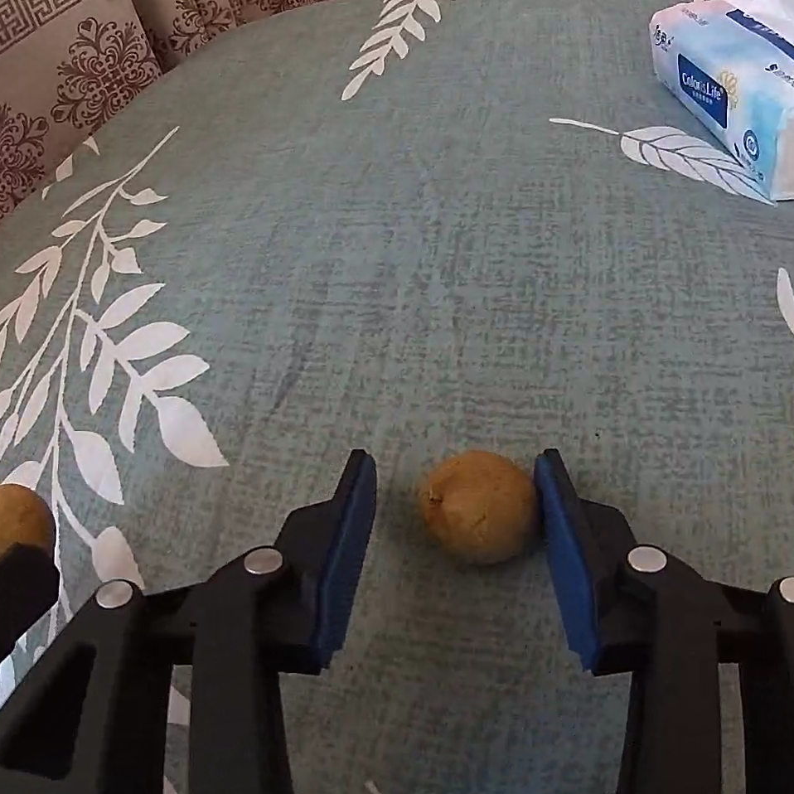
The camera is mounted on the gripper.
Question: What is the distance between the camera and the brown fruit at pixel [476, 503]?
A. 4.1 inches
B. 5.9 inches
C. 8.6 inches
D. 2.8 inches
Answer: A

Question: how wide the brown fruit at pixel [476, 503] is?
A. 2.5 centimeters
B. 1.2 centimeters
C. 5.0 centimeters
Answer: A

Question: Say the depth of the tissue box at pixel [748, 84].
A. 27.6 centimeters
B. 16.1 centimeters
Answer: B

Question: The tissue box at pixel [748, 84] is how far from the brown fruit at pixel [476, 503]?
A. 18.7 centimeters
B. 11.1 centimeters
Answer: A

